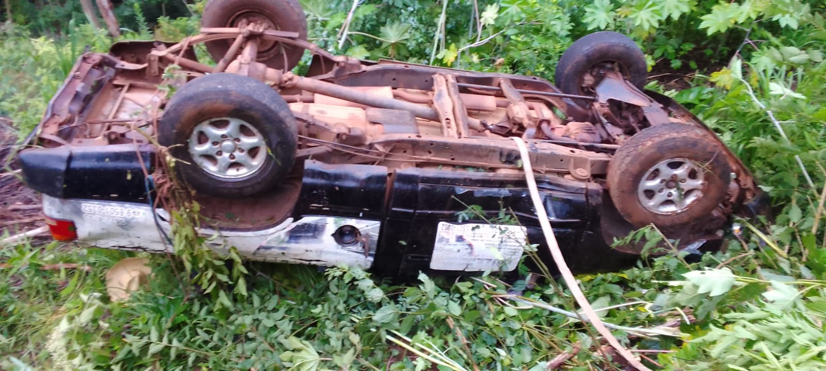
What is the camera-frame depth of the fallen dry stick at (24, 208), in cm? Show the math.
Edges: (6, 208), (42, 206)
Actual size parallel to the image plane ≈ 26.3 cm
Size in the image = √((42 - 6)² + (208 - 206)²) = 36 px
Focal length ≈ 550 px
Distance = focal length × actual size / size in the image = 550 × 26.3 / 36 = 401.8 cm
